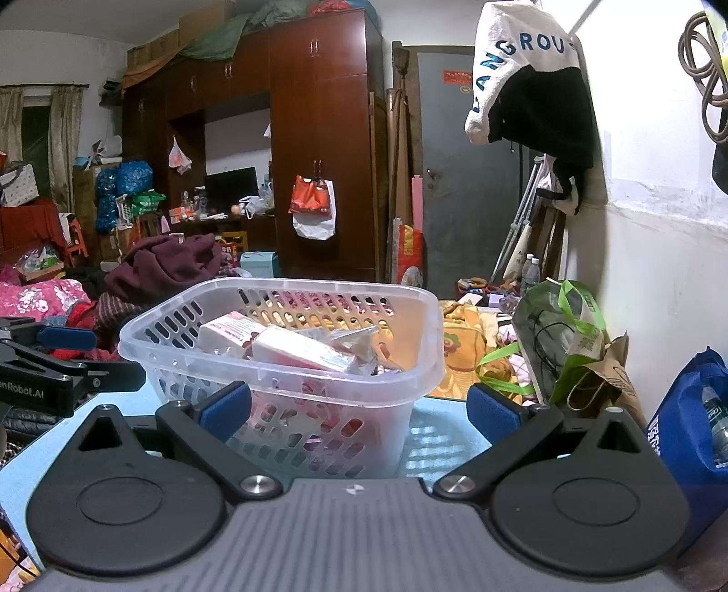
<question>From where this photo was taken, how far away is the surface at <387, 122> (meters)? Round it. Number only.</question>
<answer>2.4</answer>
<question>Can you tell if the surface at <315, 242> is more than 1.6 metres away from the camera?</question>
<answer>Yes.</answer>
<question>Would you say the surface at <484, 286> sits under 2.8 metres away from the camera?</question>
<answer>Yes.</answer>
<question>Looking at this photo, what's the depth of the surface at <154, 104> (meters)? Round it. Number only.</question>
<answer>2.5</answer>
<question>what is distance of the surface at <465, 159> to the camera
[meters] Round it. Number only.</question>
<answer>2.3</answer>
